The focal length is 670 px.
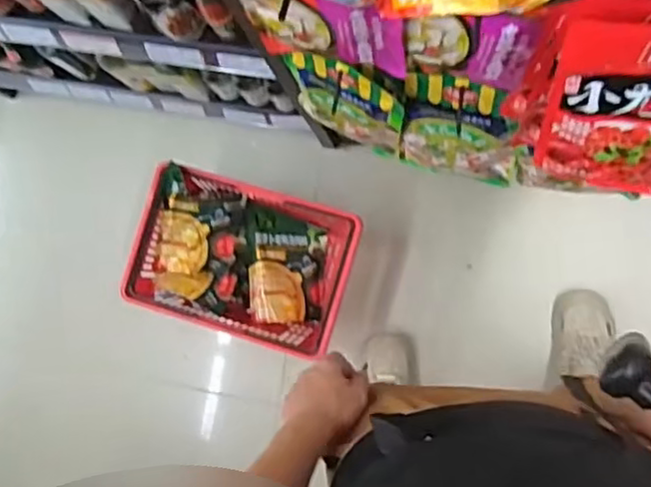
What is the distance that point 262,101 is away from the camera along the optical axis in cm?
130.8

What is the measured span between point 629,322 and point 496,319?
0.263m

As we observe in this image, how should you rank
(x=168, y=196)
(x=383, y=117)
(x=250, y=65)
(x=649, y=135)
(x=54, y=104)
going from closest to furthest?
(x=649, y=135), (x=383, y=117), (x=250, y=65), (x=168, y=196), (x=54, y=104)

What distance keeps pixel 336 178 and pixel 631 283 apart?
649mm

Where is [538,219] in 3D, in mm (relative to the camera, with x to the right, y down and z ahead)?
(448, -51, 1401)

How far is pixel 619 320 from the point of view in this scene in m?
1.367

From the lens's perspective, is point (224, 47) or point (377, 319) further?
point (377, 319)

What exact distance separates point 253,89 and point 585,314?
789mm

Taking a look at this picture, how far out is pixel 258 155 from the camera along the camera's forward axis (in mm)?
1460

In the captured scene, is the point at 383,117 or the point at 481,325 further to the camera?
the point at 481,325

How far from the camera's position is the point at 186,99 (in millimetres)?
1362

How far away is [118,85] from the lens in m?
1.359

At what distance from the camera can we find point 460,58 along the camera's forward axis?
684 mm

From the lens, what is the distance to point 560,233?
1.395 m

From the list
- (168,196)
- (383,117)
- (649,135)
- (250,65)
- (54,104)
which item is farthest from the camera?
(54,104)

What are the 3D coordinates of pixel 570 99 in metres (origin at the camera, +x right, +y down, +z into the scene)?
(0.221, -0.130, 0.601)

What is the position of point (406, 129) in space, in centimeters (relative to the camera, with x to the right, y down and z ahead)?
(11.7, -16.4, 95.8)

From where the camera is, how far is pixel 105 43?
1066 millimetres

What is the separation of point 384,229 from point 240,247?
32.0 centimetres

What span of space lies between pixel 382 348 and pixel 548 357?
34.0 cm

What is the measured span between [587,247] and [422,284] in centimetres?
34.8

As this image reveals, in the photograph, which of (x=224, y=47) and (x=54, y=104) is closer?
(x=224, y=47)

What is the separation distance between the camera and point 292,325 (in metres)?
1.370
